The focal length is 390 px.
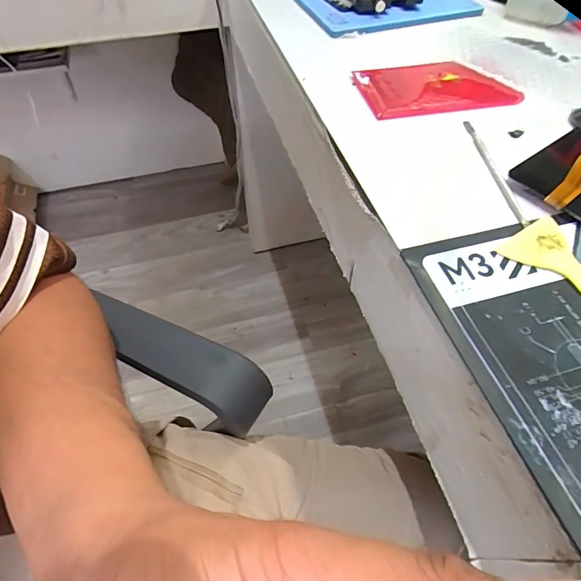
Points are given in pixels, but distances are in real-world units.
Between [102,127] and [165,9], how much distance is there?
0.718 metres

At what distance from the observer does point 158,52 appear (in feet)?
3.238

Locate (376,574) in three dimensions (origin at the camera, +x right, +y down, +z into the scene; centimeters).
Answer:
(2.0, 6.7, 9.2)

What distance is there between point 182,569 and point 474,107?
42.9 centimetres

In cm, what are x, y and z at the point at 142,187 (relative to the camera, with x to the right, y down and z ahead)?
(-55.1, -38.2, 146.1)

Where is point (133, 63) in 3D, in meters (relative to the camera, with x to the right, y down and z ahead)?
(-0.416, -0.599, 1.037)

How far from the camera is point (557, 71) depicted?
444 mm

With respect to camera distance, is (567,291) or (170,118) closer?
(567,291)

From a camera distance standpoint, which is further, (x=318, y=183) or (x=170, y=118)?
(x=170, y=118)

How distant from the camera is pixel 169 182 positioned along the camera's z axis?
4.816 ft

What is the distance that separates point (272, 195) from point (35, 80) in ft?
2.291

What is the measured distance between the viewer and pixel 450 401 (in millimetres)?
252

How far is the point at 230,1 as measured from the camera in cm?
61.8

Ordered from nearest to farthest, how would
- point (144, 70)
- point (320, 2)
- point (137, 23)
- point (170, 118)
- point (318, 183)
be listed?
point (318, 183) → point (320, 2) → point (137, 23) → point (144, 70) → point (170, 118)

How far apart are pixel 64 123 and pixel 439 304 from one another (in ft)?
4.489

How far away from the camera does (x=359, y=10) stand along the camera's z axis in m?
0.499

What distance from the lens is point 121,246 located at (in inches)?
51.04

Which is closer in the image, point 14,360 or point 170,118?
point 14,360

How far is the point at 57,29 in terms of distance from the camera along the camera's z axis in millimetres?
654

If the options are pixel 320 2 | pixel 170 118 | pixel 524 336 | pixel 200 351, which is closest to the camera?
pixel 524 336

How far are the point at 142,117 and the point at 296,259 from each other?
0.661m

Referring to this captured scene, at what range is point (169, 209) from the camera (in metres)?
1.428

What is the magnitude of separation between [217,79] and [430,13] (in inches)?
20.86
